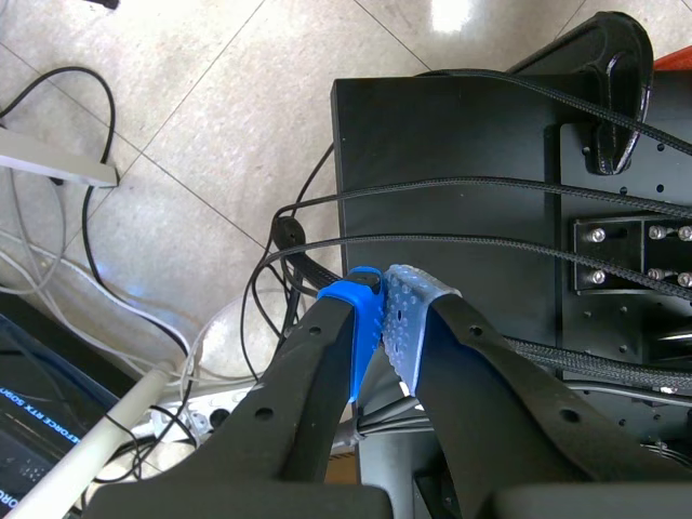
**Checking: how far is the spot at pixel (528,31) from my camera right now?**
It's about 794 millimeters away.

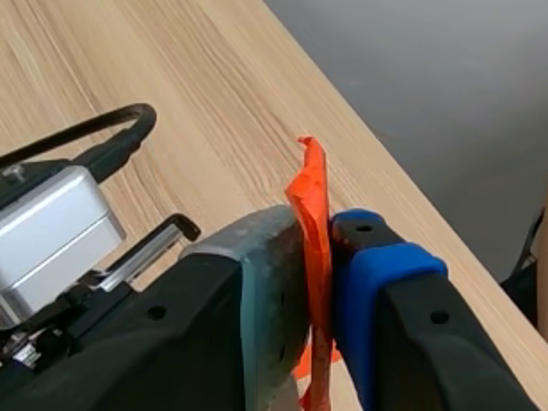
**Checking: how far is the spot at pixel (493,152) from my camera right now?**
It's about 1034 millimeters away.

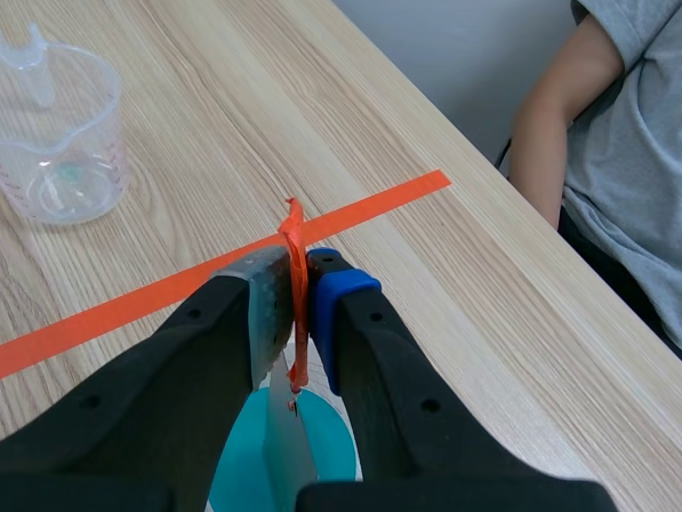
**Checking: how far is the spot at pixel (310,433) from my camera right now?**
It's about 244 millimeters away.

